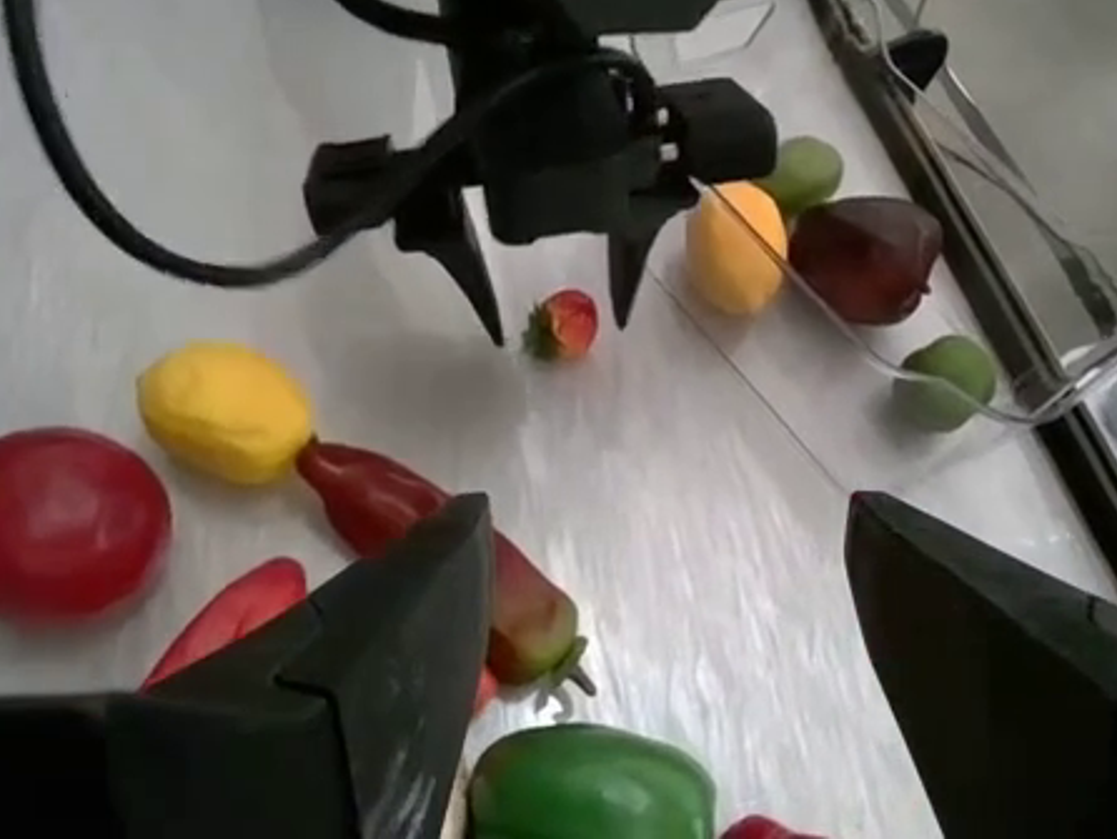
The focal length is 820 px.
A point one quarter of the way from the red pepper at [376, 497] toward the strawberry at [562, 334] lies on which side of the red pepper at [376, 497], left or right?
right

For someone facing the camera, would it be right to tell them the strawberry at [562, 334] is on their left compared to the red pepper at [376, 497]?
yes

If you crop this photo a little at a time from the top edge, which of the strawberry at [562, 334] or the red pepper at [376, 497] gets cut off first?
the strawberry

